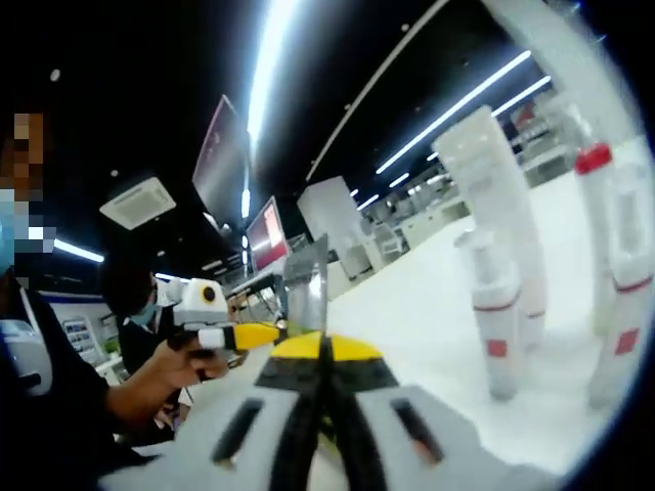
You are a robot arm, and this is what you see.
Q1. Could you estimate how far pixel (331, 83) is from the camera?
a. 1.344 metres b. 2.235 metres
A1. b. 2.235 metres

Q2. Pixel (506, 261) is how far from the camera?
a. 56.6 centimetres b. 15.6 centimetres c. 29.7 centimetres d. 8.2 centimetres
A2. d. 8.2 centimetres

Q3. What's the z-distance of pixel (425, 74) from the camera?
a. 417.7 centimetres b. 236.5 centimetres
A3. b. 236.5 centimetres

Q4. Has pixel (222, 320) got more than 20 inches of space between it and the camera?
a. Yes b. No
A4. b. No

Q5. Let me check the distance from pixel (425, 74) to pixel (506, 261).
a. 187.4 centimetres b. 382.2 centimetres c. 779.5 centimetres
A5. b. 382.2 centimetres

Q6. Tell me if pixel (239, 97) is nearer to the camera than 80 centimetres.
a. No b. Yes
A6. a. No

